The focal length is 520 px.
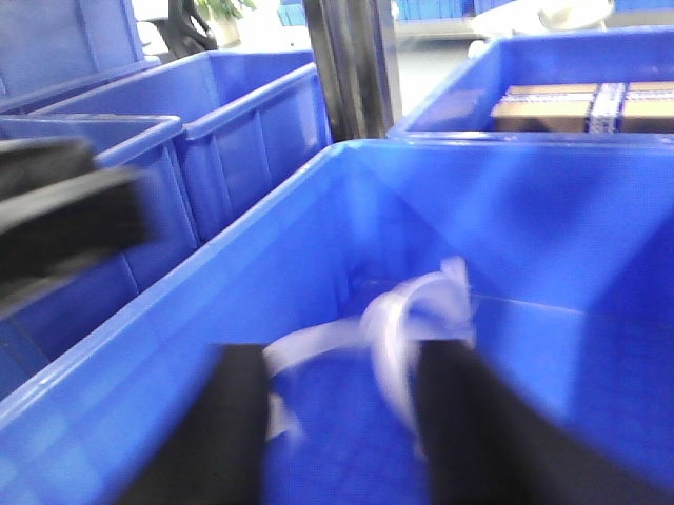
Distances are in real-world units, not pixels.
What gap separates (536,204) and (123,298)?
0.43 meters

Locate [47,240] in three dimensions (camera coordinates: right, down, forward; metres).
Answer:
(-0.081, 0.001, 0.148)

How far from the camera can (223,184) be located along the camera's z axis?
0.67m

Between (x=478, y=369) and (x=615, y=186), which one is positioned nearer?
(x=478, y=369)

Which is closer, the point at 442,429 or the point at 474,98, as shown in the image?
the point at 442,429

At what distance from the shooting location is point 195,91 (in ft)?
3.40

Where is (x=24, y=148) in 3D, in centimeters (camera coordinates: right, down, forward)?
(-9.3, -2.6, 15.9)

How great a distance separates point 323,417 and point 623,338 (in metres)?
0.26

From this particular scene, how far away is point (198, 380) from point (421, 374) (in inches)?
10.87

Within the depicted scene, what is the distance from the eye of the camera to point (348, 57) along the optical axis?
2.412 feet

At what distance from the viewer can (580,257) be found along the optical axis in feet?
1.46

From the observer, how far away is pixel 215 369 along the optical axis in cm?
10.0

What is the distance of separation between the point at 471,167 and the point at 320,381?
22.6 cm

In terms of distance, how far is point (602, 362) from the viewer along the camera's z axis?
41.9cm

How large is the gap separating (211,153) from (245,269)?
0.996ft

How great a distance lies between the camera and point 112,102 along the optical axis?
2.882ft

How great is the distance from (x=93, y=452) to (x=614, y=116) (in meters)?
0.68

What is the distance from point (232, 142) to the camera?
67.5 cm

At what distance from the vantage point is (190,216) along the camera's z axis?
63.3cm

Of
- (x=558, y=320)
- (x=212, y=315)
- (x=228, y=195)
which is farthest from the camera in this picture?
(x=228, y=195)

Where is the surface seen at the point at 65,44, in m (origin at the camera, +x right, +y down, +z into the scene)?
(-0.487, -0.349, 0.954)

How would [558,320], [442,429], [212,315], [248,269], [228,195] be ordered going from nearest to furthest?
[442,429] < [212,315] < [248,269] < [558,320] < [228,195]

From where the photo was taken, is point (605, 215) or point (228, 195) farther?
point (228, 195)
